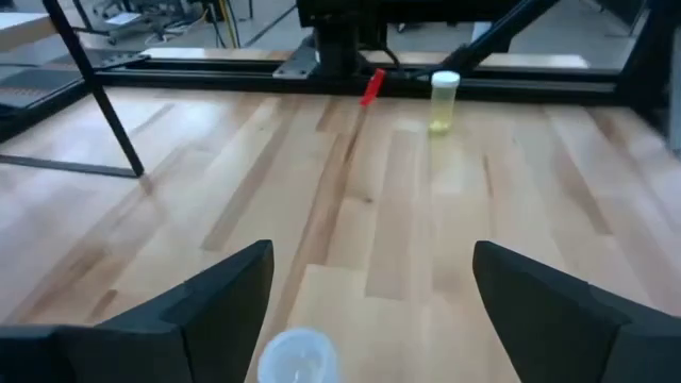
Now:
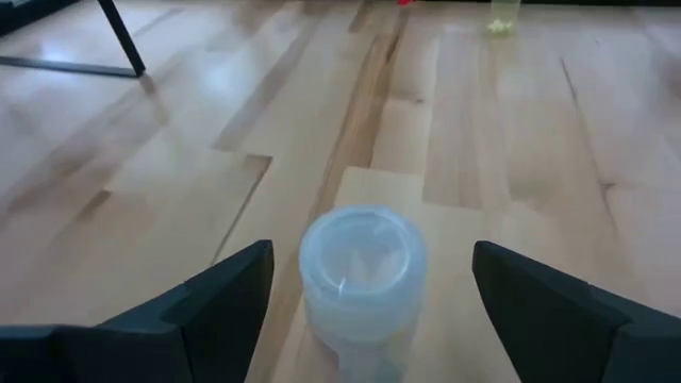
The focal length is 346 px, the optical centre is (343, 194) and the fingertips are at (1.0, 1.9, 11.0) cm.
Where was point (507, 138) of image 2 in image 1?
[434, 236]
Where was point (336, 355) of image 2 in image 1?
out of view
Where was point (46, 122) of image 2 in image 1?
[60, 223]
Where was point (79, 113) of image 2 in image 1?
[88, 214]
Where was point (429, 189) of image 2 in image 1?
[370, 285]
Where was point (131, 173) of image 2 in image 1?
[134, 273]
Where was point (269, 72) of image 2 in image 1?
[249, 173]
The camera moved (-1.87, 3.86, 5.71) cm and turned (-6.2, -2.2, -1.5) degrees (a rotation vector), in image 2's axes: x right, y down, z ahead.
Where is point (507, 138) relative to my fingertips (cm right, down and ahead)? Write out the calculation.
Same point in image 1: (434, 236)
Lens distortion: small
Without the rotation = (434, 236) rotated by (6.2, 2.2, 1.5) degrees = (447, 201)
Shift in y = 201 − 138 = 63 px
Pixels from centre = 201 − 194 = 7 px
Depth = (focal length × move down − pixels from centre × move ahead) ÷ shift = (346 × 3.86 − 7 × 5.71) ÷ 63 = (1335.56 − 39.97) ÷ 63 = 1295.59 ÷ 63 = 20.6 cm
Right of the camera = (x − centre x) × depth ÷ focal length = (507 − 343) × 20.6 ÷ 346 = 9.8 cm
Down from the camera = (y − centre y) × depth ÷ focal length = (138 − 194) × 20.6 ÷ 346 = -3.3 cm
From the fingertips = (right, down, depth) − fingertips = (9.8, -3.3, 20.6) − (1.0, 1.9, 11.0) = (8.8, -5.2, 9.6) cm
Between the fingers? no
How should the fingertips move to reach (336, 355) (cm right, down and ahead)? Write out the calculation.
Same point in image 1: out of view, so can't triangulate
Depth by eye ≈ 12.5 cm
Right of the camera = (x − centre x) × depth ÷ focal length = (336 − 343) × 12.5 ÷ 346 = -0.3 cm
Down from the camera = (y − centre y) × depth ÷ focal length = (355 − 194) × 12.5 ÷ 346 = 5.8 cm
From the fingertips = (right, down, depth) − fingertips = (-0.3, 5.8, 12.5) − (1.0, 1.9, 11.0) = (-1.3, 3.9, 1.5) cm
Between the fingers? no
